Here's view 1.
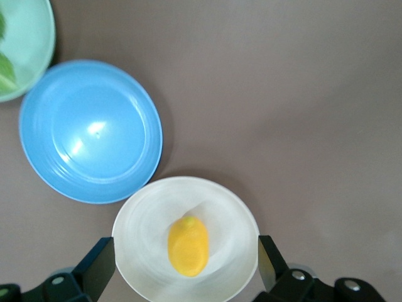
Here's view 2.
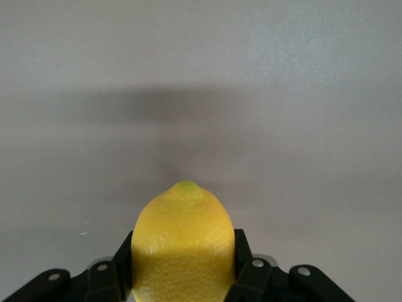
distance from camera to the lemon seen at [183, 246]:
5 inches
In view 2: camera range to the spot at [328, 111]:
8 inches
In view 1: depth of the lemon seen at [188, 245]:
13 inches
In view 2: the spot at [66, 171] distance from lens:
10 inches
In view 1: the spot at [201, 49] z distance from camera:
13 inches
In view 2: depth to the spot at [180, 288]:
5 inches
